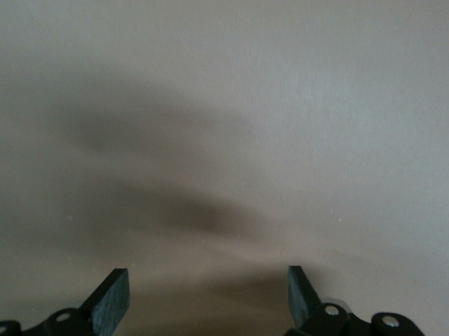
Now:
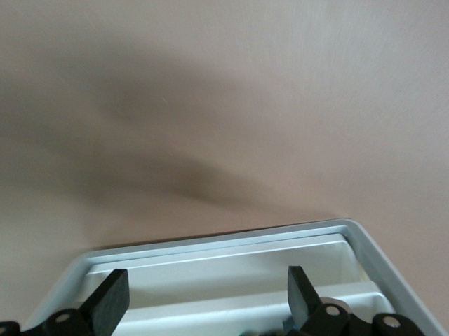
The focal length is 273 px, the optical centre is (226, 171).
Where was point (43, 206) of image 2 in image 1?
out of view
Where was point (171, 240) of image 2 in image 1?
out of view
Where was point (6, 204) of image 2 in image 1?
out of view
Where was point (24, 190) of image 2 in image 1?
out of view
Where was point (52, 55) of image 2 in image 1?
hidden
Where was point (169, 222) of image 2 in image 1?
out of view
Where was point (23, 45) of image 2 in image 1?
[73, 287]
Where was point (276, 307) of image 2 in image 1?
out of view
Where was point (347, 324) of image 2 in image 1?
on the gripper
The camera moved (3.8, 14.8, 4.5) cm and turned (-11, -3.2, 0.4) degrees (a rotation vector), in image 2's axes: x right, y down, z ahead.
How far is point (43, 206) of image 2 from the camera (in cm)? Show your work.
Same point in image 1: out of view, so can't triangulate
Estimated depth ≈ 26.4 cm
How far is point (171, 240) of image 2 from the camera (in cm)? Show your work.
Same point in image 1: out of view, so can't triangulate
Estimated depth ≈ 27.7 cm
